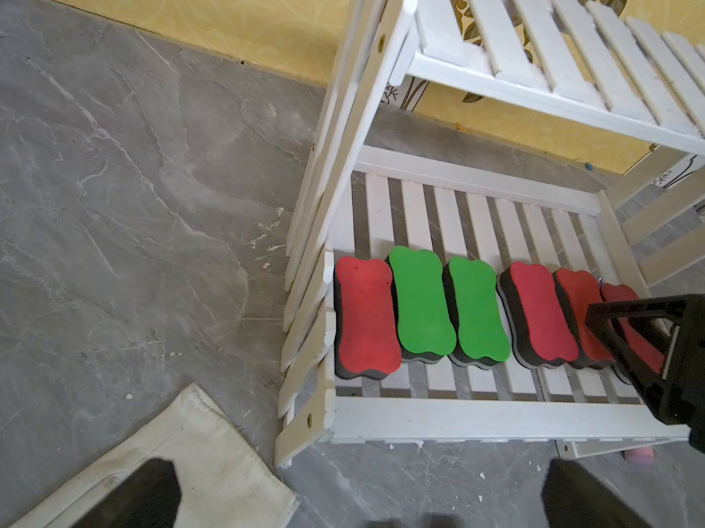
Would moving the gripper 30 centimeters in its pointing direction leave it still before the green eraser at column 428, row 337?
No.

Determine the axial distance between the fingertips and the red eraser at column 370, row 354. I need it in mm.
Approximately 112 millimeters.

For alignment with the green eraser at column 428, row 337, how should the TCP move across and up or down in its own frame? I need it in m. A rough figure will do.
Right 0.04 meters and down 0.06 meters.

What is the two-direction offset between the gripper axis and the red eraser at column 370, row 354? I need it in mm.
Right 9 millimeters and down 56 millimeters.

